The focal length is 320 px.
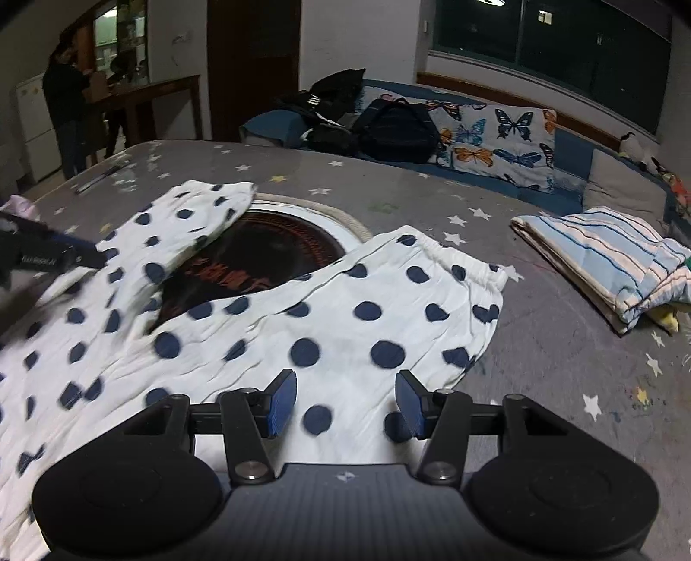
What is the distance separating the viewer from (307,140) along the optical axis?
1.394m

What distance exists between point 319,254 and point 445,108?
62.82 inches

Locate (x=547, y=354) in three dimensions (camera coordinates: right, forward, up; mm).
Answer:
(158, 212, -45)

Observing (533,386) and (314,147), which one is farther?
(314,147)

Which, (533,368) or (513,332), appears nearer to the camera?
(533,368)

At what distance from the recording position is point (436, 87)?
1650 mm

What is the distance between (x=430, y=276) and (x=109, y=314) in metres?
0.264

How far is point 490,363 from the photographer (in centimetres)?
20.6

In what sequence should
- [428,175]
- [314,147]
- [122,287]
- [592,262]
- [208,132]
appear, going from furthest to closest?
[208,132] → [314,147] → [428,175] → [592,262] → [122,287]

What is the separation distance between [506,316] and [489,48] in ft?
8.447

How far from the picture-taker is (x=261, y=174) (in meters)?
0.426

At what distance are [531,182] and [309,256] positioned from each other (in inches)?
62.83

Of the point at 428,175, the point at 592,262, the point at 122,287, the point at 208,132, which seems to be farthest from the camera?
the point at 208,132

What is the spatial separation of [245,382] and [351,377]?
63mm

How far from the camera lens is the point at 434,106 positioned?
56.73 inches

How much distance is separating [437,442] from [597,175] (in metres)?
1.963

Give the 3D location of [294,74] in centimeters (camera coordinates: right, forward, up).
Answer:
(-35.1, 177.7, 152.8)

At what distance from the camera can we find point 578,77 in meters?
1.504

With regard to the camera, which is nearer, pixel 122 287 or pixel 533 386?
pixel 533 386

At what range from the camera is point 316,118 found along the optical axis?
1367 millimetres

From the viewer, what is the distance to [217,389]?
173 millimetres

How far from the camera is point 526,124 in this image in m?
1.316

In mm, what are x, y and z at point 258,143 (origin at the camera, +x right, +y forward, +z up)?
(-398, 1292, 702)
